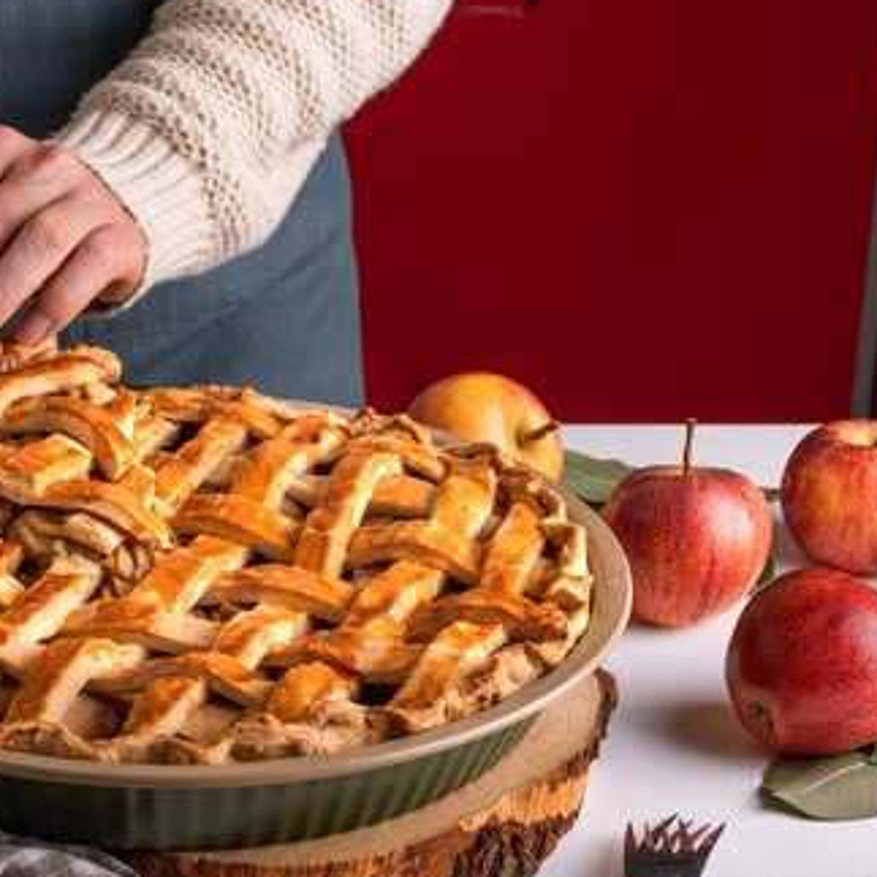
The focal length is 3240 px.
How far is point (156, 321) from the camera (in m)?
1.468
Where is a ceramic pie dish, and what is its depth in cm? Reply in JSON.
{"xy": [169, 786], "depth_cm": 98.8}
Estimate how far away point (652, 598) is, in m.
1.211
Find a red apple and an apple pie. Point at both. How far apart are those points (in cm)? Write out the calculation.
Red apple: pixel (688, 538), depth ≈ 119.9 cm
Apple pie: pixel (164, 563), depth ≈ 109.7 cm
Offset across the image ≈ 19.2 cm
Depth offset = 119.9 − 109.7 = 10.2 cm
Total distance = √(offset across the image² + depth offset²) = √(19.2² + 10.2²) = 21.7 cm
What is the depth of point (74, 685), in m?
1.034
